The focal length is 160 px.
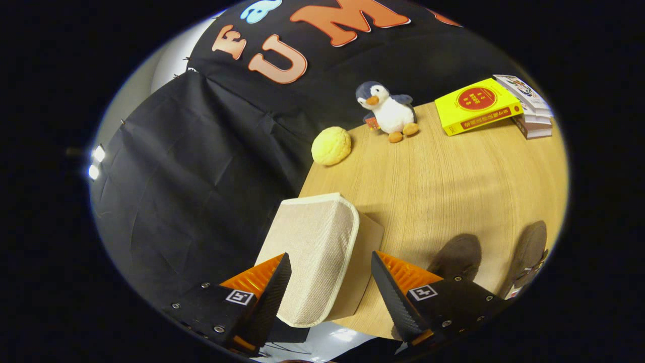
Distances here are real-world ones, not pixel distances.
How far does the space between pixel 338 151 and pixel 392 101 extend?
26.9 centimetres

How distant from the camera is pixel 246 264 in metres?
0.745

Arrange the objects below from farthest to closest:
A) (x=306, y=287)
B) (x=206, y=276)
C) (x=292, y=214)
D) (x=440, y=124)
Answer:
(x=206, y=276) > (x=440, y=124) > (x=292, y=214) > (x=306, y=287)

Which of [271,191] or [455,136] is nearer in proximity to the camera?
[455,136]

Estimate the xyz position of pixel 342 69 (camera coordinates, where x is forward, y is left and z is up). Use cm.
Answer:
(51.4, -6.4, 56.6)

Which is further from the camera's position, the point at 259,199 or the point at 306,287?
the point at 259,199

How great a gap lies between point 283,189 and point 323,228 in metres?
0.861

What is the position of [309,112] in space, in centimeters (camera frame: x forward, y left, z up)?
(88.4, 10.6, 51.3)

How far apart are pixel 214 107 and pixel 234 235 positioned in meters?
0.907

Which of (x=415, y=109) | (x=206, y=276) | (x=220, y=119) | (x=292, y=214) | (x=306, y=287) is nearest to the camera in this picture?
(x=306, y=287)

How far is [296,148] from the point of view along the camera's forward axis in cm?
106.4

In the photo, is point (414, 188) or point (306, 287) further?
point (414, 188)

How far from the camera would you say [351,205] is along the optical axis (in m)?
0.253

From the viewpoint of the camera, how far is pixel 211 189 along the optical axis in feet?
2.358

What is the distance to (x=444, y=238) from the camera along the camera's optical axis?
0.778 ft

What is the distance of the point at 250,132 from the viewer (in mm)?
907

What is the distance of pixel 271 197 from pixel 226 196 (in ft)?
0.912

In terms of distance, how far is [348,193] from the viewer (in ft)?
1.629

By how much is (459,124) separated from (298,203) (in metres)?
0.437

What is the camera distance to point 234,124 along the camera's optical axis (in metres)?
0.853

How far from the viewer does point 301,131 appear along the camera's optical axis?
3.305 ft

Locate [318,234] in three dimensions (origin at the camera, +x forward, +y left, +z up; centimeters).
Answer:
(22.8, 1.3, -7.6)

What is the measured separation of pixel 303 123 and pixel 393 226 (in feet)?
2.982
